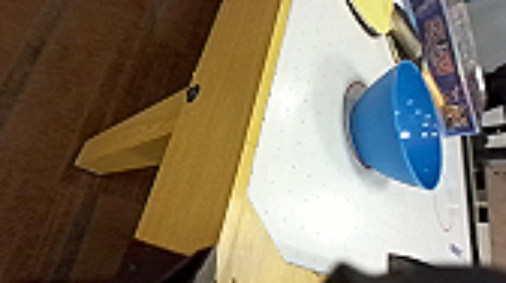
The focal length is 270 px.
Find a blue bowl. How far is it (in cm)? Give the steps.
Location: (393, 124)
Opposite edges: (387, 72), (401, 180)
Apparent span = √((401 - 387)² + (180 - 72)²) = 109 px
Real span ≈ 12.4 cm
Distance from the camera = focal length × real span / apparent span = 270 × 12.4 / 109 = 30.7 cm
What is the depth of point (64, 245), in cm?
77.0
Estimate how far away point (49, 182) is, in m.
0.772
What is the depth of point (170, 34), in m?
1.101
